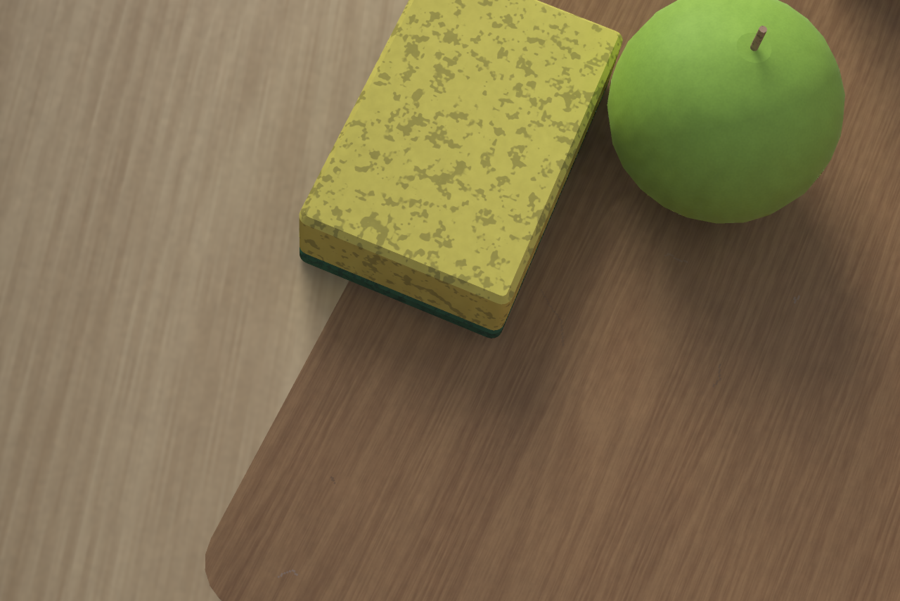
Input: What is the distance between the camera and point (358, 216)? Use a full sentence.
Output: Measured from the camera, point (358, 216) is 473 mm away.
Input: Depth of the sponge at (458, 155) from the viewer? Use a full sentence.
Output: The camera's distance to the sponge at (458, 155) comes out to 485 mm.
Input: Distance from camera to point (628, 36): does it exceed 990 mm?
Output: no
